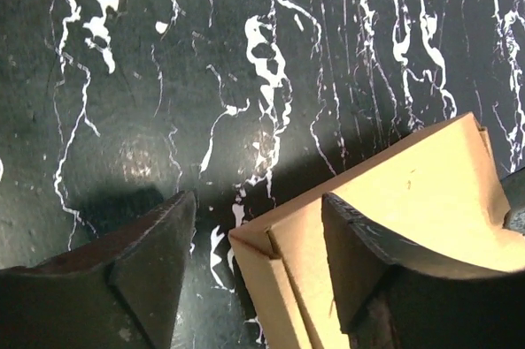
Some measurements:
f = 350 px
- the paper box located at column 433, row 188 horizontal side vs hand: Right
- the paper box distance to camera: 20.3 cm
